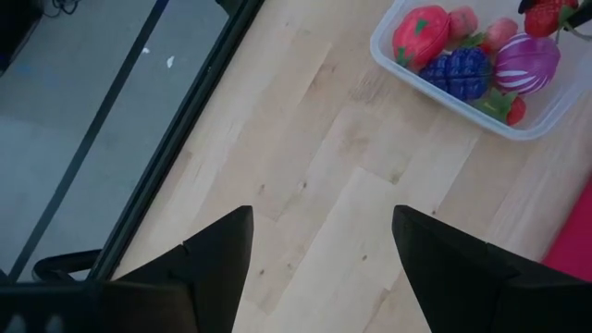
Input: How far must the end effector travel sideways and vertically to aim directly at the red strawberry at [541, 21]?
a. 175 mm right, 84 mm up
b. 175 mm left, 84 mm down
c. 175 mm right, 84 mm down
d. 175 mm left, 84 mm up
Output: a
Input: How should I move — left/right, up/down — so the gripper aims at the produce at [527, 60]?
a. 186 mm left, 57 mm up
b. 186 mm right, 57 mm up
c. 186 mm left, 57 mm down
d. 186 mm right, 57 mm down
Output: b
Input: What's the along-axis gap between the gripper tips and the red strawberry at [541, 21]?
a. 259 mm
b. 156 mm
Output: b
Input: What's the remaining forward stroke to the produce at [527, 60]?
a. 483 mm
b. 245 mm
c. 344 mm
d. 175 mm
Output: d
